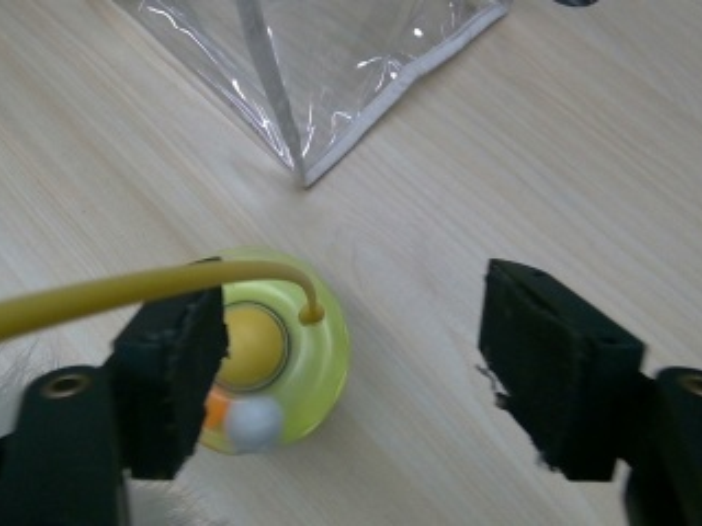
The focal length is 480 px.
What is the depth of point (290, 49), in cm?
31.3
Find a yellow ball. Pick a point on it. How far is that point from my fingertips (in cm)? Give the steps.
Where the fingertips would meet: at (350, 299), depth ≈ 11.2 cm
Yellow ball: at (251, 367), depth ≈ 18.6 cm
Ahead = object depth - fingertip depth = 18.6 - 11.2 = 7.4 cm
Right of the fingertips ≈ -3.3 cm
Down from the fingertips ≈ 3.2 cm
Total distance = sqrt(ahead^2 + right^2 + down^2) = sqrt(7.4^2 + (-3.3)^2 + 3.2^2) = 8.7 cm
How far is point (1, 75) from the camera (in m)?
0.304
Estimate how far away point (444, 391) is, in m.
0.244
